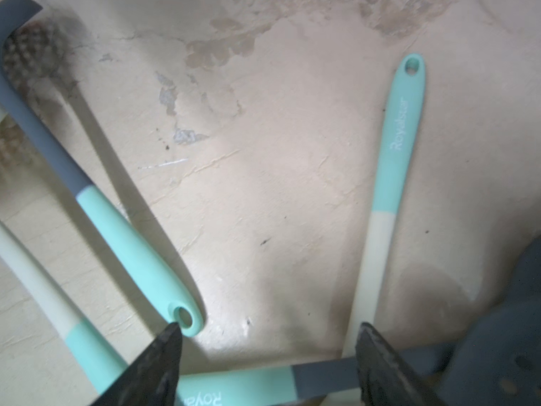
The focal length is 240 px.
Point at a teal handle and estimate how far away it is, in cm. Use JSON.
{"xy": [158, 282], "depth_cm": 15.1}
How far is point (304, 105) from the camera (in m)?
0.18
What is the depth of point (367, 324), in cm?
9.3
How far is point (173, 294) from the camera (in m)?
0.15
